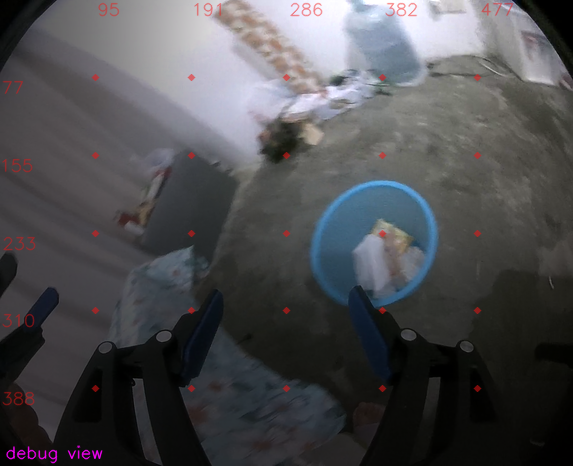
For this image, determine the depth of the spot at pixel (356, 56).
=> 83.0 cm
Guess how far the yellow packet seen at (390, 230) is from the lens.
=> 48.5 cm
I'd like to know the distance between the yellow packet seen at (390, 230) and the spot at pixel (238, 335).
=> 68.4 cm
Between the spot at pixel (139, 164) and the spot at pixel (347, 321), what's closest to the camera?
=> the spot at pixel (347, 321)
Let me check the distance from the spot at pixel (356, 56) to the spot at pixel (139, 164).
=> 134.2 cm
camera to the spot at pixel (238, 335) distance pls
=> 81.5 cm
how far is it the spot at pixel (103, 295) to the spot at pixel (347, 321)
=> 126.4 cm
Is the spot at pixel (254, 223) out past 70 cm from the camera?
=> yes
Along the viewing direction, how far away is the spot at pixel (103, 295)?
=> 92.0 cm
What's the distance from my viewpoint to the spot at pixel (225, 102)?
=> 103.6 cm
